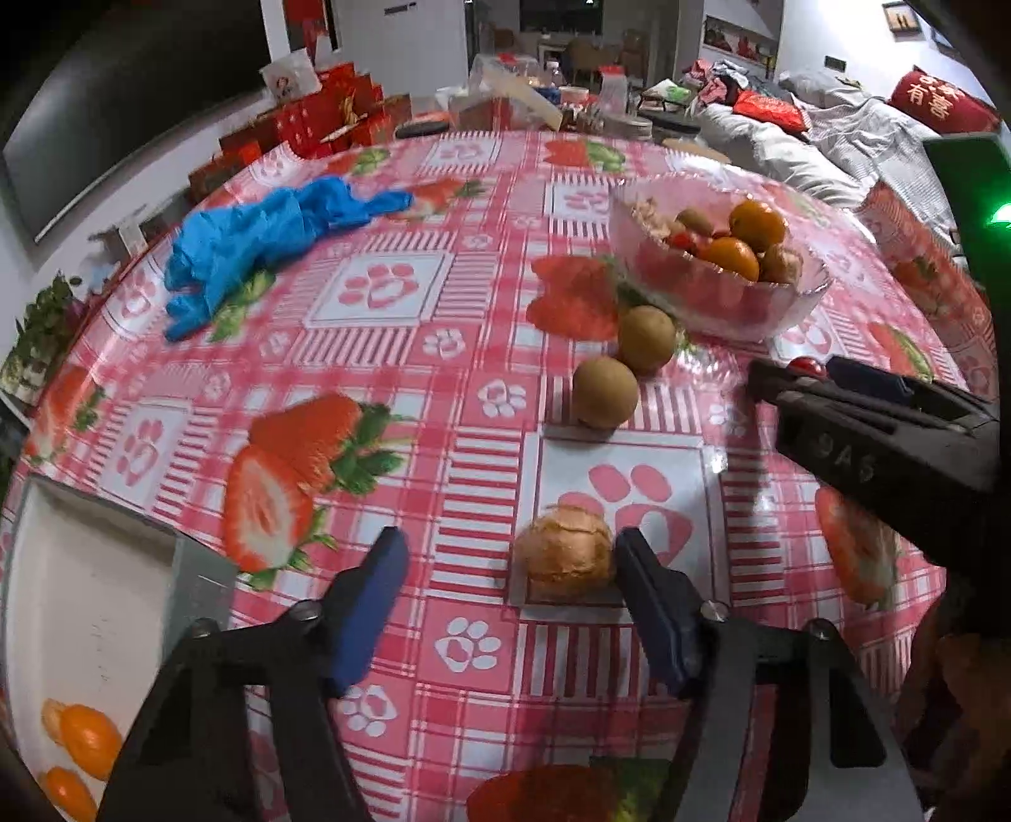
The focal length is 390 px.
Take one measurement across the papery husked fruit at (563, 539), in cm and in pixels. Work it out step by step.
Actual size ≈ 2.8 cm
Edges: (563, 504), (563, 599)
Apparent size = 599 - 504 = 95 px
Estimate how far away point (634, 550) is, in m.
0.097
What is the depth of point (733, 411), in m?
0.153
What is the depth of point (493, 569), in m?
0.122
